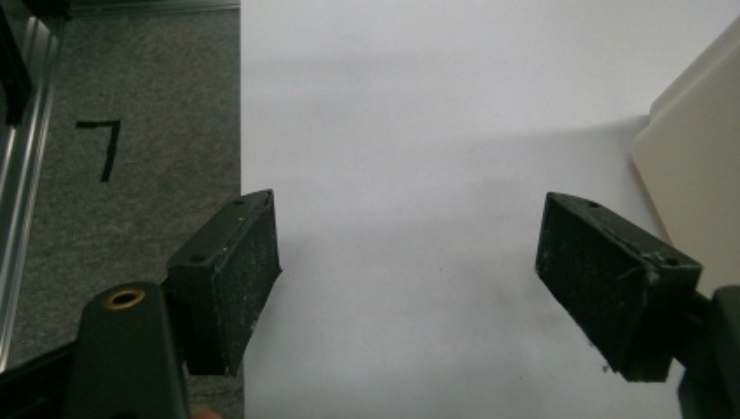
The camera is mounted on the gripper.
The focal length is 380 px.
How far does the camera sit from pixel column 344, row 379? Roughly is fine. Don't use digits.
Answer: Ten centimetres
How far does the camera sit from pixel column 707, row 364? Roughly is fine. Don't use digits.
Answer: Six centimetres
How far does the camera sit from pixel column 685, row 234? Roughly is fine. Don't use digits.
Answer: Eleven centimetres
